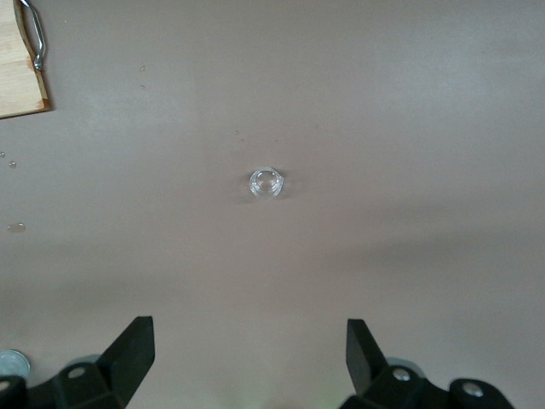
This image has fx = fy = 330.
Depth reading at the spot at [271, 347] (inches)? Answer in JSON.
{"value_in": 24.5}
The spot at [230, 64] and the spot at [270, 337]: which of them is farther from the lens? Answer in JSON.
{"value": "spot at [270, 337]"}
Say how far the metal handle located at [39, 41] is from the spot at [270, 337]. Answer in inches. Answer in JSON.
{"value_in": 24.8}
